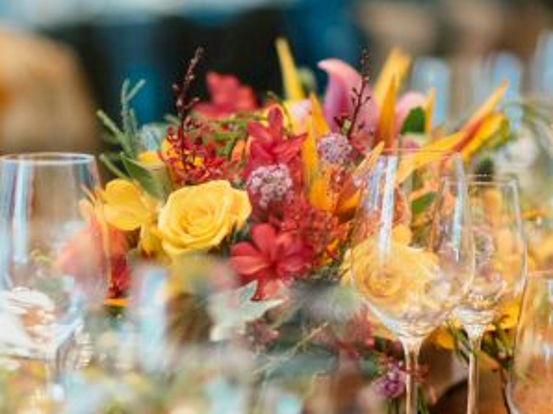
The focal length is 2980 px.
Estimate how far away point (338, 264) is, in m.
1.965
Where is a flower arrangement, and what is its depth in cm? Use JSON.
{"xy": [270, 177], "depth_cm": 195.5}
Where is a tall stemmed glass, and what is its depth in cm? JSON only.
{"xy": [186, 390], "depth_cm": 161.2}
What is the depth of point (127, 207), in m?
1.984
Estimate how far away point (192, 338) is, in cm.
164.4
